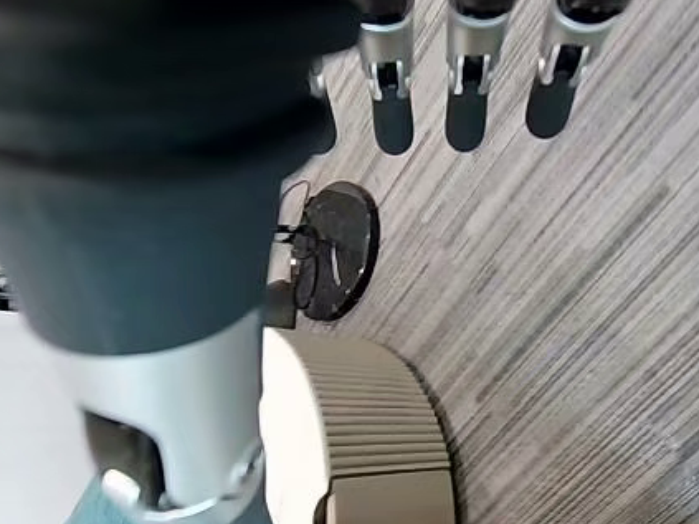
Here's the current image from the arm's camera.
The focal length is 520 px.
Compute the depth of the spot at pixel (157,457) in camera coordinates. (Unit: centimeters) Approx. 7.8 cm.
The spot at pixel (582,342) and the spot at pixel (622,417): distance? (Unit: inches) Approx. 3.9 in.
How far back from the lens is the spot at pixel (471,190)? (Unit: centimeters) Approx. 88.1 cm.
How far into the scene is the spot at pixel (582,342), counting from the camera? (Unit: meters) Approx. 0.684 m.
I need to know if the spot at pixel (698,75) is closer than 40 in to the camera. Yes.
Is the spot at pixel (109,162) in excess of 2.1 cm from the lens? Yes.
